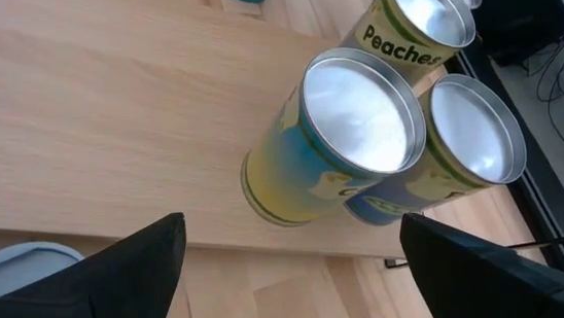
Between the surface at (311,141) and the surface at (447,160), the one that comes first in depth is the surface at (311,141).
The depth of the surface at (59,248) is 16.3 centimetres.
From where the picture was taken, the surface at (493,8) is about 197.4 centimetres away.
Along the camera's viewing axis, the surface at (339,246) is 23.7 centimetres out.
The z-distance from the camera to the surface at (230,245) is 20.9 centimetres.
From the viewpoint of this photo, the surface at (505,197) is 40.0 centimetres away.
